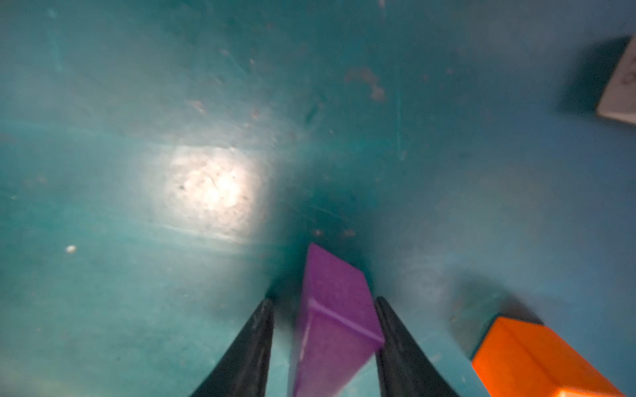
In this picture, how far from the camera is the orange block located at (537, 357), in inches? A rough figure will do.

3 inches

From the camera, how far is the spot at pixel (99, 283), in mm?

88 millimetres

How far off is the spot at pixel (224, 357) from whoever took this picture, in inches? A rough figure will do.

3 inches

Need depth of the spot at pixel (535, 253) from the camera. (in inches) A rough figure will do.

4 inches

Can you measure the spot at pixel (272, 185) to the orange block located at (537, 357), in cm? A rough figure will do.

12 centimetres

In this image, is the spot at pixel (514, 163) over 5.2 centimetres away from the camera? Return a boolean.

true

